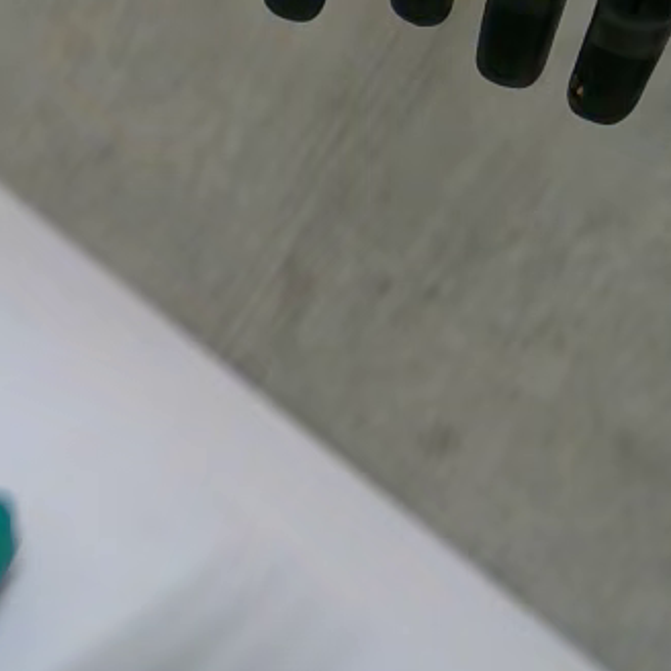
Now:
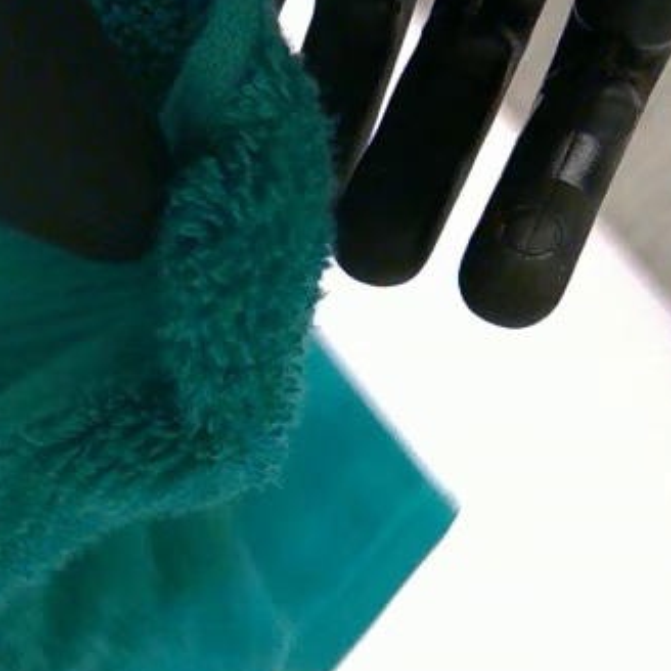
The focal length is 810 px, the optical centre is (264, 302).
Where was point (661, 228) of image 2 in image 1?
[504, 539]
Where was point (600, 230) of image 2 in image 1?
[447, 551]
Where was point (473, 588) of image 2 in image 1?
out of view
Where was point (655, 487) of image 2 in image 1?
out of view
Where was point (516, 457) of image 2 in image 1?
out of view
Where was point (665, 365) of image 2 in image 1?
out of view
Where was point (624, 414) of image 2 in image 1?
out of view
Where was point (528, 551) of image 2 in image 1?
out of view
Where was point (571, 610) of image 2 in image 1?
out of view
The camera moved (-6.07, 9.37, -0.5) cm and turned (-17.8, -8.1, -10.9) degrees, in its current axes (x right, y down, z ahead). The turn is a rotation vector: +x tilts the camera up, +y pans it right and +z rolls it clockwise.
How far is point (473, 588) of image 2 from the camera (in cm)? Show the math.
Match in image 1: out of view, so can't triangulate
Depth by eye ~ 31.6 cm
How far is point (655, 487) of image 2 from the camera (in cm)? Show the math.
Match in image 1: out of view, so can't triangulate
Depth by eye ~ 46.0 cm
